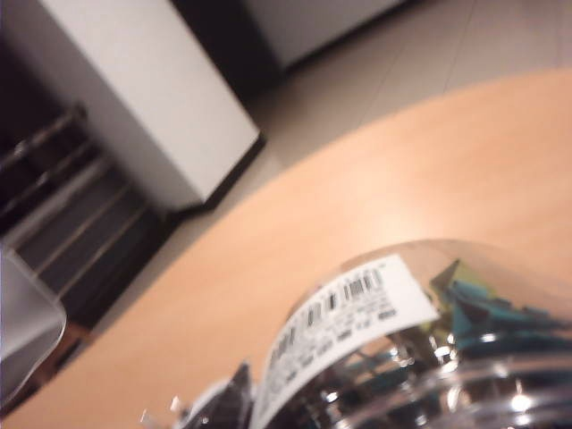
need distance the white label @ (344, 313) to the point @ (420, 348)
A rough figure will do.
2 centimetres
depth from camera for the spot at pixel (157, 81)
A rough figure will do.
292 centimetres
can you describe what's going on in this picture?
it's a tilted, slightly blurry close view of a shiny see-through container with a barcode sticker on a light wood table, with a pale floor and a white pillar behind it.
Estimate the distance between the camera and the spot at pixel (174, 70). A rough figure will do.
303 centimetres
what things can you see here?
a clear container with a barcode sticker, a wooden table, a white pillar, a tiled floor and some dark slatted thing on the left.
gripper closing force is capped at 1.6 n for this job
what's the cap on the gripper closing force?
it's capped at 1.6 n.
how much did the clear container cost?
can't tell from the photo
